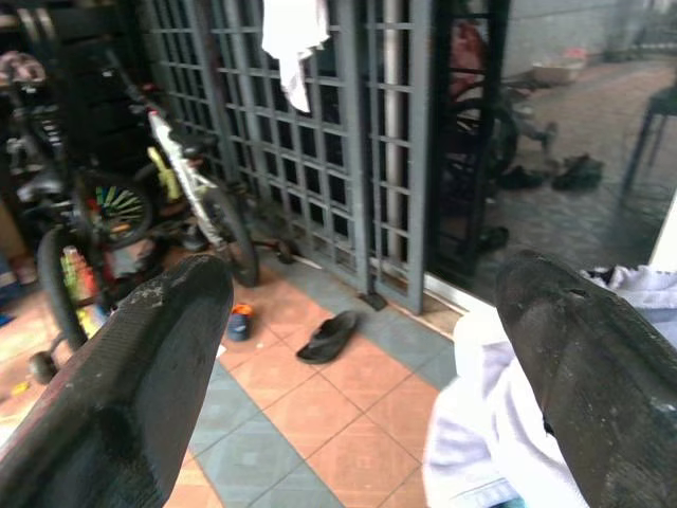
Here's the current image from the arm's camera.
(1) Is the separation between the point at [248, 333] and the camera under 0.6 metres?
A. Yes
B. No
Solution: B
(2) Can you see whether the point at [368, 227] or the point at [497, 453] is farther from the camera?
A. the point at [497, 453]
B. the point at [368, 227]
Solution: B
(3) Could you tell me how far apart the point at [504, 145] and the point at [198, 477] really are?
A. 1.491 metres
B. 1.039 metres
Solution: B
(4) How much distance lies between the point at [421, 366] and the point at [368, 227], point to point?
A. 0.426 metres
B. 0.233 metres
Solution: A
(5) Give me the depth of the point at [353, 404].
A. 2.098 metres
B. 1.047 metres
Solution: B
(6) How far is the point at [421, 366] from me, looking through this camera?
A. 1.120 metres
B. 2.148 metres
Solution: A
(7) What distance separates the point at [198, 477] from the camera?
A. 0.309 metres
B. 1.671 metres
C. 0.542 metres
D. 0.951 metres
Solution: D
